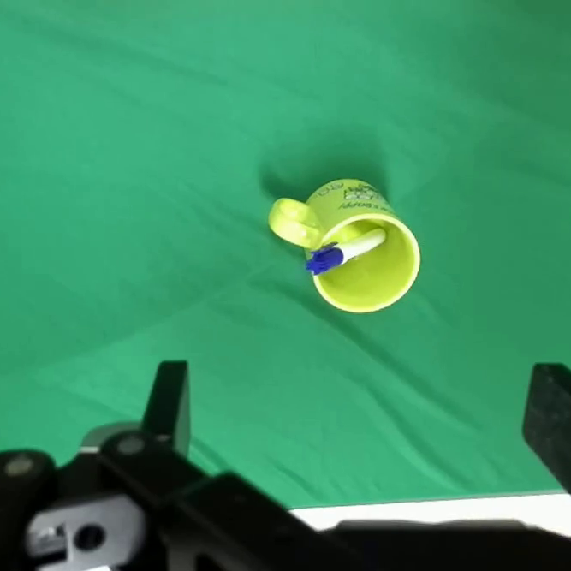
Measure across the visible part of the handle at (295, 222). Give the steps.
Real size ≈ 4.3 cm
Opposite edges: (270, 213), (320, 231)
Size in the image = √((320 − 270)² + (231 − 213)²) = 53 px
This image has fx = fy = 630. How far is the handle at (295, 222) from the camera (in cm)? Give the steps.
Distance = focal length × real size / size in the image = 630 × 4.3 / 53 = 51.1 cm
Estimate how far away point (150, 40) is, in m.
0.502
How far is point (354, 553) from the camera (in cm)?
7.9
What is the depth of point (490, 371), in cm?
68.5
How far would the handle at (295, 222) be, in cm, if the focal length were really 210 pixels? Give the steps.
Distance = focal length × real size / size in the image = 210 × 4.3 / 53 = 17.0 cm
